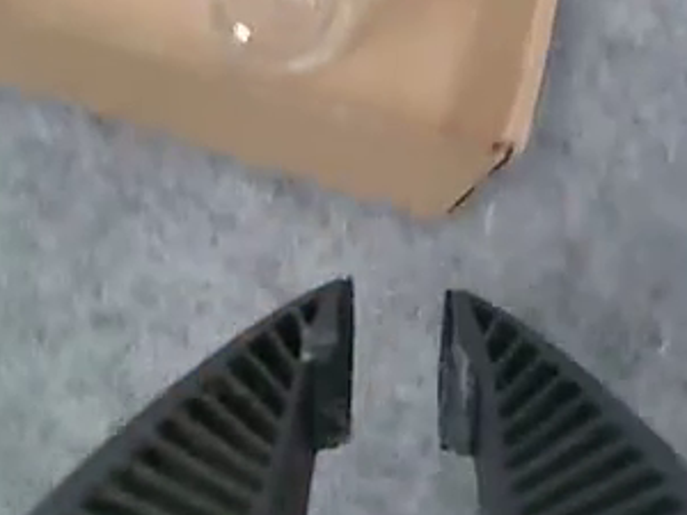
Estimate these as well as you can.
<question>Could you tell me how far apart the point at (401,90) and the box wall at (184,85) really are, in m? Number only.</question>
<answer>0.064</answer>
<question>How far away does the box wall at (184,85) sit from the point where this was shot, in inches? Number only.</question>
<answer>8.3</answer>
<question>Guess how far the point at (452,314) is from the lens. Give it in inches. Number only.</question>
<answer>5.2</answer>
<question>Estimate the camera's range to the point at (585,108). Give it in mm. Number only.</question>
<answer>263</answer>
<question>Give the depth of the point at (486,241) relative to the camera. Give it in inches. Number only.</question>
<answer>9.9</answer>
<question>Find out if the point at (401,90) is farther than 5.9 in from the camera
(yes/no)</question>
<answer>yes</answer>
